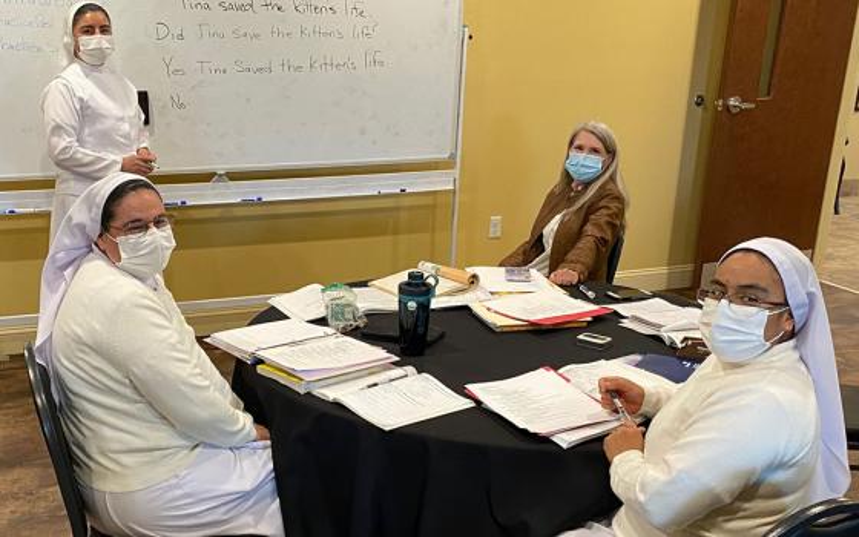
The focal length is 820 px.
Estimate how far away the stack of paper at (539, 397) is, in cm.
162.3
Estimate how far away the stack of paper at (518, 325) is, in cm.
204.5
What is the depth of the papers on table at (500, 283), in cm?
239.1
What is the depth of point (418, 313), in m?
1.836
